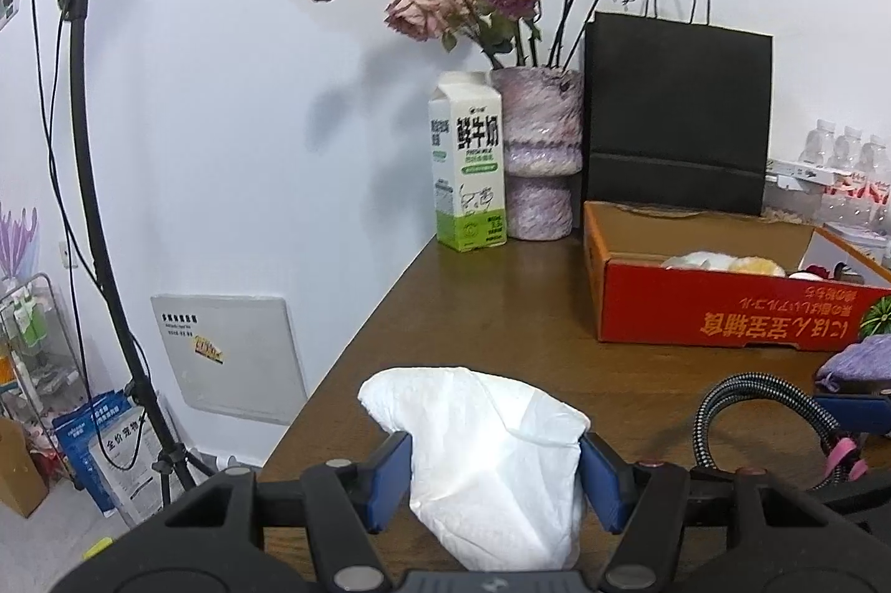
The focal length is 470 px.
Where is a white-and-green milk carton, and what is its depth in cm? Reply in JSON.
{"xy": [468, 163], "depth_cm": 56.1}
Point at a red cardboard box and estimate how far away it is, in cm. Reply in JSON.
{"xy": [736, 313], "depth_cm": 35.6}
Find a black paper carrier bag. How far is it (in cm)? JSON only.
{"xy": [677, 119], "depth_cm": 54.8}
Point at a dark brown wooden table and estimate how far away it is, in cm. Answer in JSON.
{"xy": [499, 313], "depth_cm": 44.4}
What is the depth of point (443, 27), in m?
0.46
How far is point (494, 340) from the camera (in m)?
0.40
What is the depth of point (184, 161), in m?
0.77
